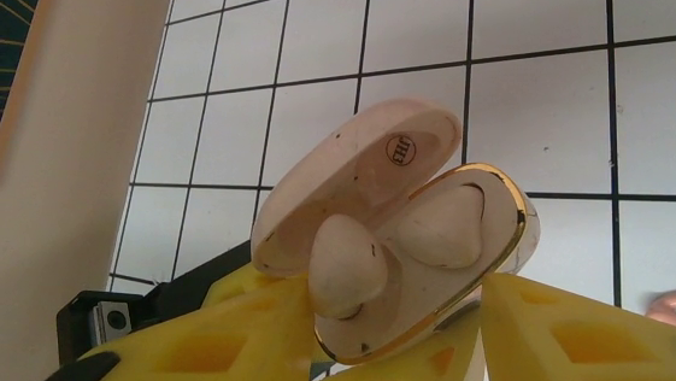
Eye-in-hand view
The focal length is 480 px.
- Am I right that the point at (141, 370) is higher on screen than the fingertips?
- no
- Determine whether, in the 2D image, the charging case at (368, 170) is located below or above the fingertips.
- above
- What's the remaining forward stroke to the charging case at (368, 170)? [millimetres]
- 24 millimetres
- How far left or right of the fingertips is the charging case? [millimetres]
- left 6 millimetres
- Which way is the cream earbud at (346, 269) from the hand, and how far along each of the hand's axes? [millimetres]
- left 10 millimetres, up 6 millimetres, forward 3 millimetres
